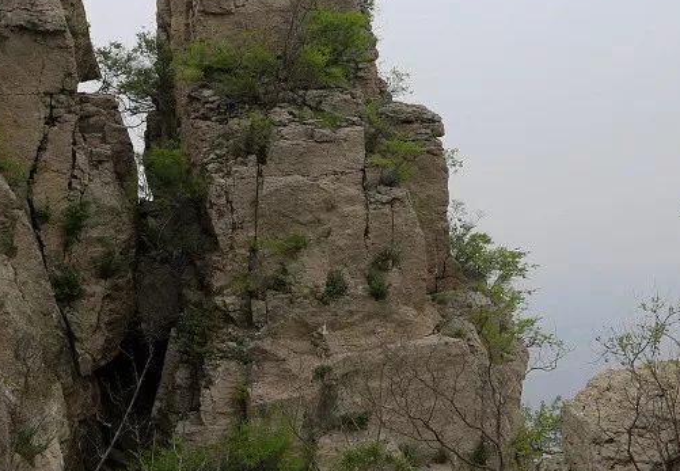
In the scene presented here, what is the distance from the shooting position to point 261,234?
2596 centimetres

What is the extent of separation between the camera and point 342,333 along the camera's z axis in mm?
25512

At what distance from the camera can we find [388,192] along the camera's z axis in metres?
26.6

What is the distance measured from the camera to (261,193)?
26.0 meters

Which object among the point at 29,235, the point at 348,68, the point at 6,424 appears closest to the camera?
the point at 6,424

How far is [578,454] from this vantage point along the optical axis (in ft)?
53.6

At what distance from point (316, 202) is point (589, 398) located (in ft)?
34.7

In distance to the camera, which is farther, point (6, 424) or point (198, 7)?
point (198, 7)

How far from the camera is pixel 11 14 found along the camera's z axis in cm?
2450

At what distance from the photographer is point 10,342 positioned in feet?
70.2

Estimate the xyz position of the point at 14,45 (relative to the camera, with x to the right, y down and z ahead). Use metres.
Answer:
(-7.60, -4.44, 24.80)

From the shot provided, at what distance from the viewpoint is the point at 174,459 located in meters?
23.4

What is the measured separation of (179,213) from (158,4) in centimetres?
672

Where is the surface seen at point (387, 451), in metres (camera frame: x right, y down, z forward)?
(1.02, 4.60, 23.33)

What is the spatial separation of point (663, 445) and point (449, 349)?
10216 millimetres

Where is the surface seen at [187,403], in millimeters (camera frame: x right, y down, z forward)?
(-3593, 3952, 25678)

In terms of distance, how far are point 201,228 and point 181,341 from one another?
9.49 ft

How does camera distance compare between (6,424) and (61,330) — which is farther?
(61,330)

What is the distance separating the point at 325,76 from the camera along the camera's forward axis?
90.2 feet

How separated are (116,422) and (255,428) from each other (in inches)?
211

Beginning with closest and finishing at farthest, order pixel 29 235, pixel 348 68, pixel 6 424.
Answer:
1. pixel 6 424
2. pixel 29 235
3. pixel 348 68

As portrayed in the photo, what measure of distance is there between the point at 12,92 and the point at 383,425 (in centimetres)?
1147

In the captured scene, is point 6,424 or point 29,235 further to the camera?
point 29,235
